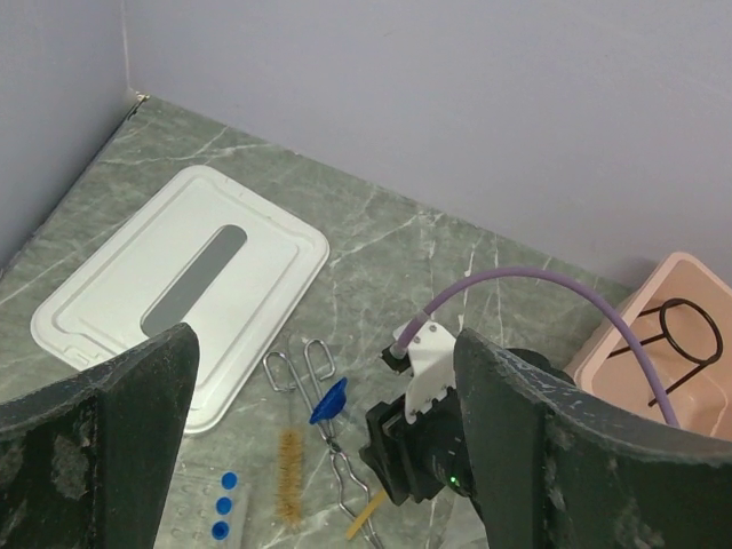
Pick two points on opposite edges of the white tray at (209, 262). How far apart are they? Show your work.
Actual size ≈ 21.5 cm
Opposite edges: (107, 241), (266, 346)
Apparent size = √((266 - 107)² + (346 - 241)²) = 191 px
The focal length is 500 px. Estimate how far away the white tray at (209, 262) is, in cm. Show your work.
Distance = focal length · actual size / apparent size = 500 · 21.5 / 191 = 56.3 cm
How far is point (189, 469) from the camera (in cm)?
47.1
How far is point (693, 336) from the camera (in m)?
0.63
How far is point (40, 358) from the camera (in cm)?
48.4
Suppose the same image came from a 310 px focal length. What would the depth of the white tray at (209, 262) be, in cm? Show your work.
Distance = focal length · actual size / apparent size = 310 · 21.5 / 191 = 34.9 cm
